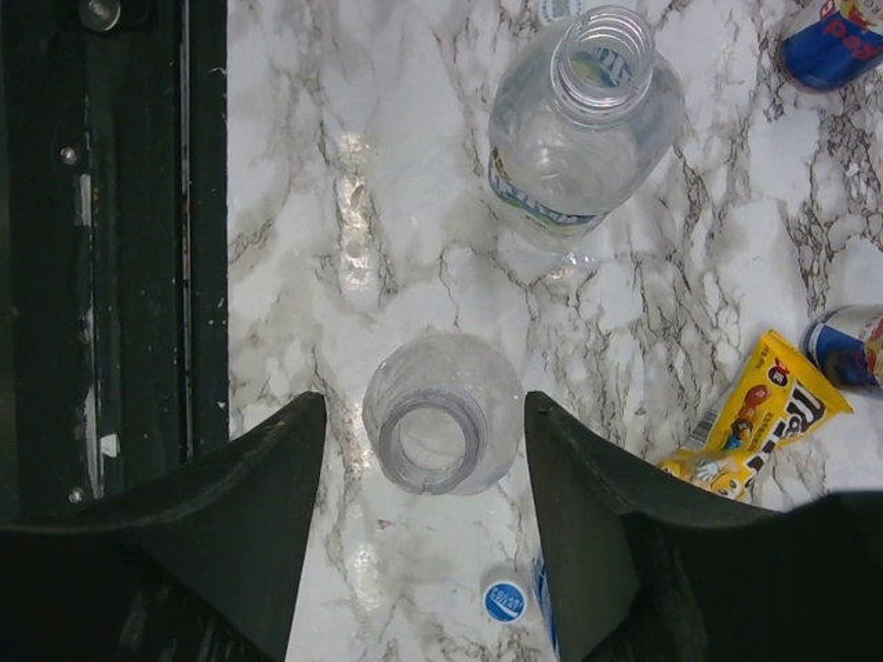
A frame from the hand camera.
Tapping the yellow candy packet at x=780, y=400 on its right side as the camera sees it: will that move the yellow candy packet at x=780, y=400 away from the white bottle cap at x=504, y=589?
No.
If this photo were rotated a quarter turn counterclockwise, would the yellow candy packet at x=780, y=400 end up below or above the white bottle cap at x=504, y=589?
Above.
